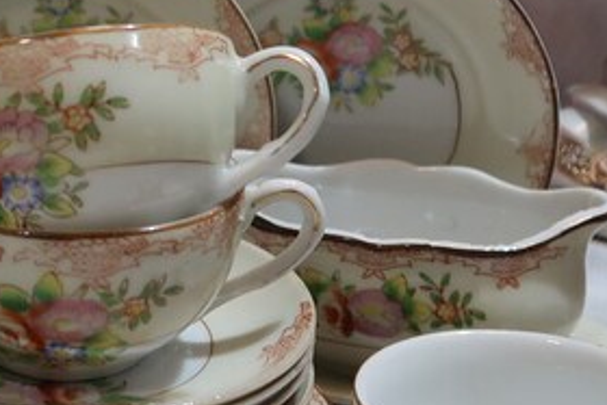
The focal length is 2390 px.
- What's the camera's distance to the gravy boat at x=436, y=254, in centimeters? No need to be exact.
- 55 centimeters
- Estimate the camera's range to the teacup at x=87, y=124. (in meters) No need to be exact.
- 0.47 meters
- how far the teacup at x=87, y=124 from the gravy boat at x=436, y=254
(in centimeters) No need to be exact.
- 12 centimeters
